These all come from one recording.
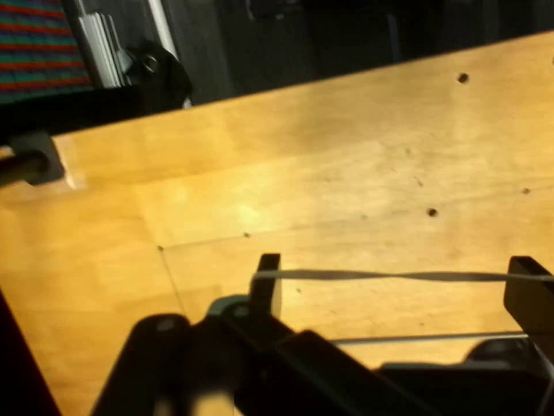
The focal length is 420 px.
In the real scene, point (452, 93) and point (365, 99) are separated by 8.4 cm, point to point.
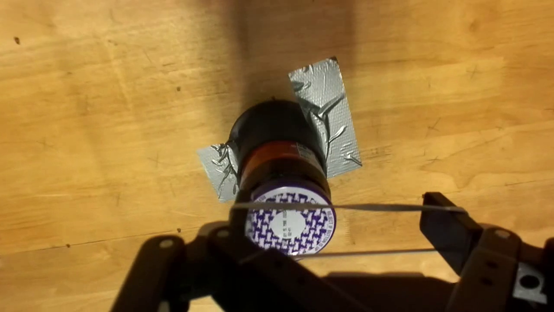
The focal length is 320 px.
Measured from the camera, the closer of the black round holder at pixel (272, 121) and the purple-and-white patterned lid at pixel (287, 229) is the purple-and-white patterned lid.
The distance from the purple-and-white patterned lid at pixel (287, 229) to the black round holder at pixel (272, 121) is 10.9 cm.
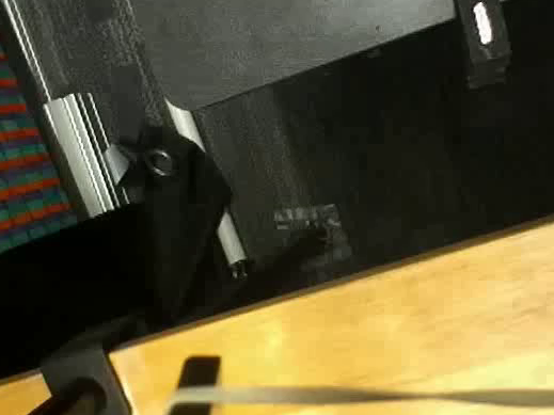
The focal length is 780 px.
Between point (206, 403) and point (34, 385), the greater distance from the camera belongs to point (34, 385).
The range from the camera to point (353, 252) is 149.4 cm.
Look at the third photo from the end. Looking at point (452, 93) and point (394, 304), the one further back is point (394, 304).
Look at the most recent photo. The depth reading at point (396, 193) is 145.5 cm.
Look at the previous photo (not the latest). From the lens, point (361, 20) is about 29.0 cm away.
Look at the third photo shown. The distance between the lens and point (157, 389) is 50.4 cm.
